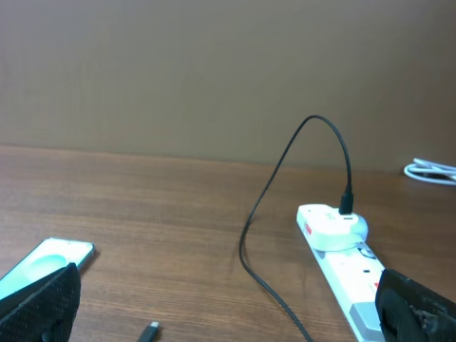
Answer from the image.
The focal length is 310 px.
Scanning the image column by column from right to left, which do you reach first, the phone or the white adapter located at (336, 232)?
The white adapter

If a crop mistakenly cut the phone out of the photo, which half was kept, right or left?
Right

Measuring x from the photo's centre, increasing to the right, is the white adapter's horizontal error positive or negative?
Positive

